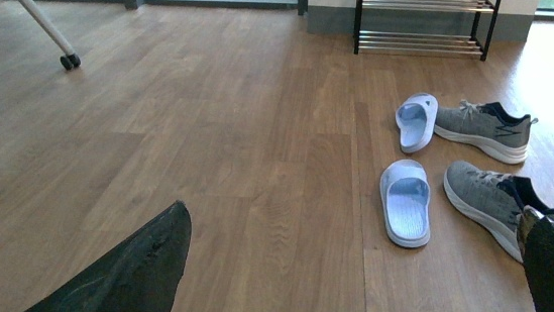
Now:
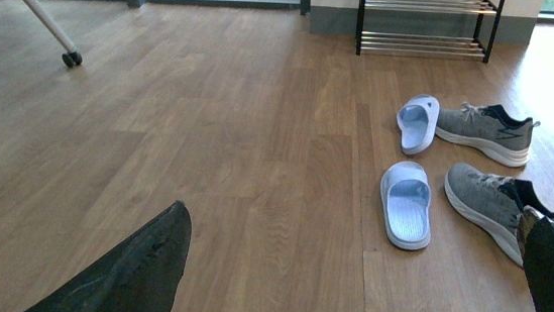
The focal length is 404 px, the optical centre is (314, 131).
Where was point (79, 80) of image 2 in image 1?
[77, 82]
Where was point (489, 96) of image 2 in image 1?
[488, 94]
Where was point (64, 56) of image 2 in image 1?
[62, 58]
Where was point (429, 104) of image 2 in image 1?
[427, 102]
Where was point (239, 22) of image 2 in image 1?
[237, 23]
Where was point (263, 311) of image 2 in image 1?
[265, 310]
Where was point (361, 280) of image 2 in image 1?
[362, 278]
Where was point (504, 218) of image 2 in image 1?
[503, 215]
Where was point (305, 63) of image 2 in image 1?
[303, 62]
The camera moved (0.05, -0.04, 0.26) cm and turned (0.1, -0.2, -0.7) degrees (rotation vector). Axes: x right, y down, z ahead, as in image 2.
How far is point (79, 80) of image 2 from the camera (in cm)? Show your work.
Same point in image 1: (77, 82)
Lens distortion: small
Corrected for the turn = (77, 82) rotated by (-0.1, 0.2, 0.7) degrees = (80, 80)
Shift in x = 80 - 79 = 1 px, too small to triangulate
Depth by eye: about 131.1 cm
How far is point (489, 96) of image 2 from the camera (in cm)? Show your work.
Same point in image 1: (488, 94)
Lens distortion: small
Corrected for the turn = (488, 94) rotated by (-0.1, 0.2, 0.7) degrees = (490, 97)
Shift in x = 490 - 489 = 1 px, too small to triangulate
Depth by eye: about 123.7 cm
